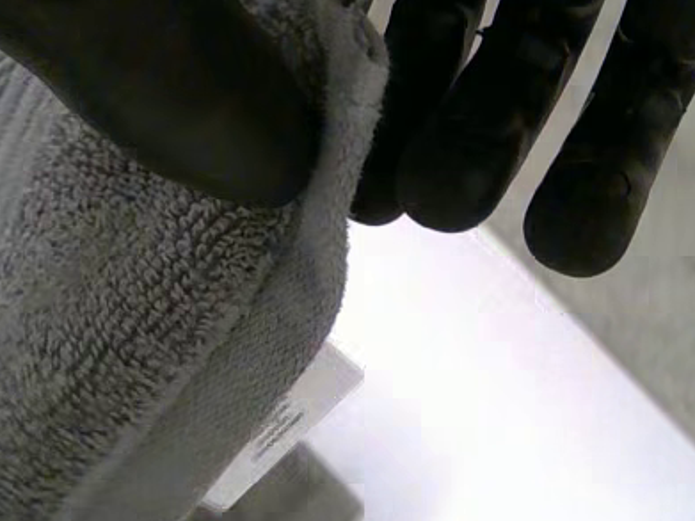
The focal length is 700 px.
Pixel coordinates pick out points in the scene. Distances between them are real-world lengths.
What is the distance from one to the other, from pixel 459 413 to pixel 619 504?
13.1 centimetres

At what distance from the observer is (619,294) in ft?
1.957

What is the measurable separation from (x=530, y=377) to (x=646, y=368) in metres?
0.163

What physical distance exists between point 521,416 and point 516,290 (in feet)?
0.535

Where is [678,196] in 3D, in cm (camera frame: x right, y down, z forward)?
(26.7, -5.2, 56.0)

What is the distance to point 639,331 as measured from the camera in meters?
0.593

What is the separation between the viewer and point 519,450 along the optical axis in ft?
1.366

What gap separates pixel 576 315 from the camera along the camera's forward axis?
618mm

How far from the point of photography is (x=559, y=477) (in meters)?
0.421

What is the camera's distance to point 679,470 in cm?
52.8

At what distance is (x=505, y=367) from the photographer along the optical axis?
1.582ft

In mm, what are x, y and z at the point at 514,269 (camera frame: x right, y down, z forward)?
(148, 8, 617)

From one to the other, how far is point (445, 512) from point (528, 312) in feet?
0.869

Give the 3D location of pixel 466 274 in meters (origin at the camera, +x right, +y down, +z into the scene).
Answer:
(0.093, 0.011, 0.549)

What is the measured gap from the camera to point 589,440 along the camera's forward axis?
0.476 meters

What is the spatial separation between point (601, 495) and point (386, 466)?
0.178 metres

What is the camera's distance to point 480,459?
1.271 feet
